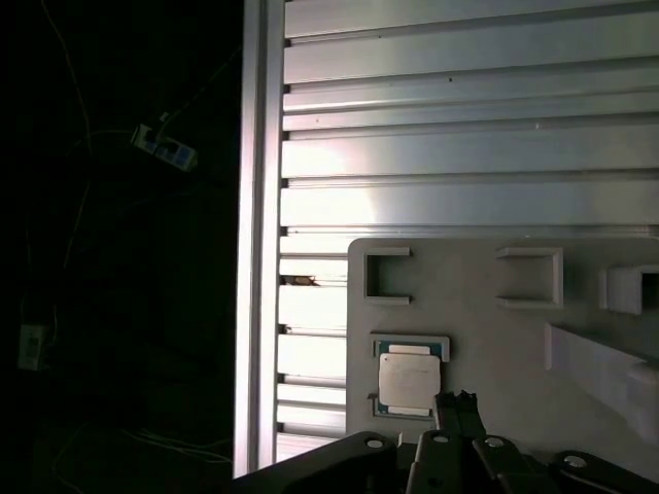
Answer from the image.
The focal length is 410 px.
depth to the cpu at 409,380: 28.7cm
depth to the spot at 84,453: 132.2cm
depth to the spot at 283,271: 33.2cm
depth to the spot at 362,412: 30.4cm
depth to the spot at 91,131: 135.9cm
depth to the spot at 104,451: 130.4cm
